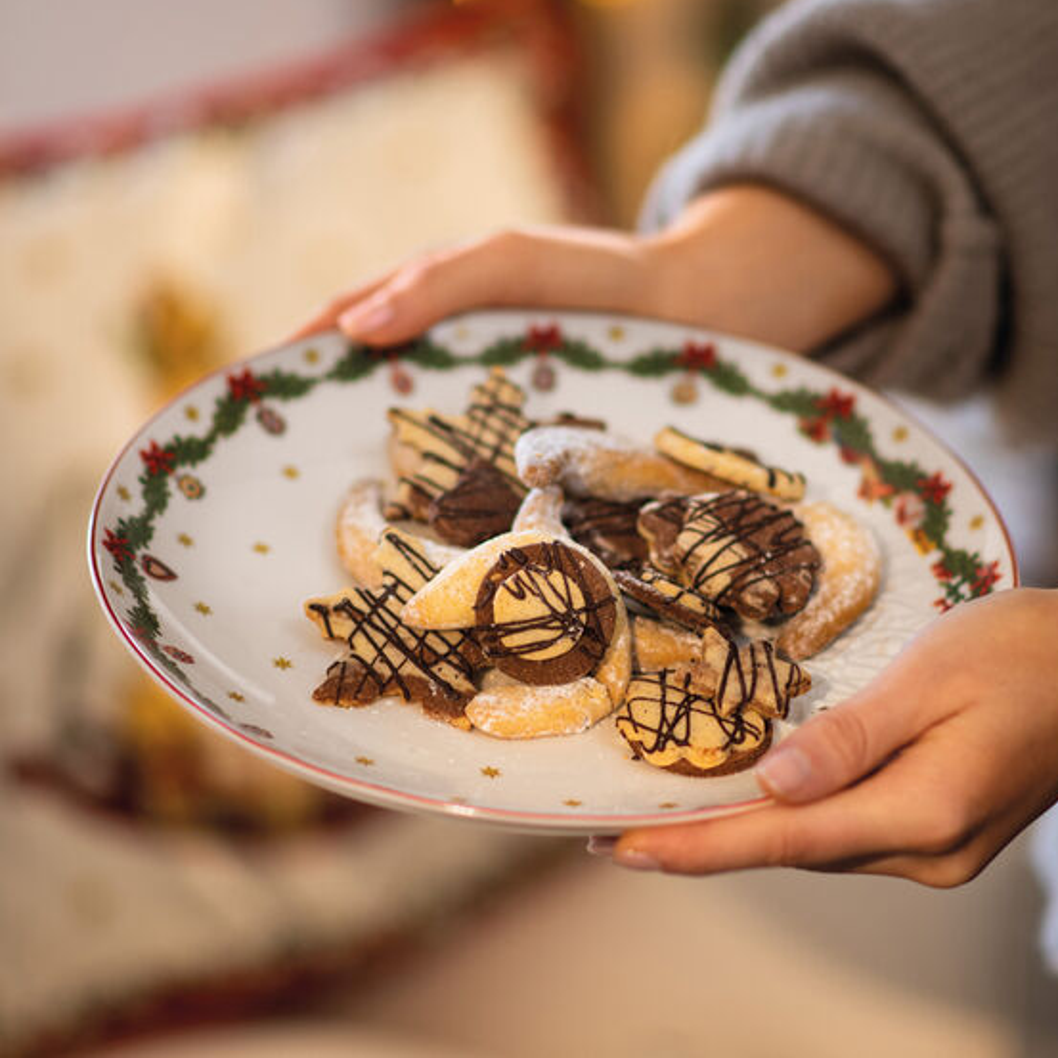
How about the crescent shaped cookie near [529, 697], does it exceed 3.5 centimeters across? yes
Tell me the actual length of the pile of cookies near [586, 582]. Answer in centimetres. 15.2
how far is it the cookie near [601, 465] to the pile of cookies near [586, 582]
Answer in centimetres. 6.2
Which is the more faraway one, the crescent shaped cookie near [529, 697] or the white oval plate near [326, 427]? white oval plate
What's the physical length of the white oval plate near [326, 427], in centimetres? 27.1
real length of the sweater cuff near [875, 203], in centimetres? 11.9
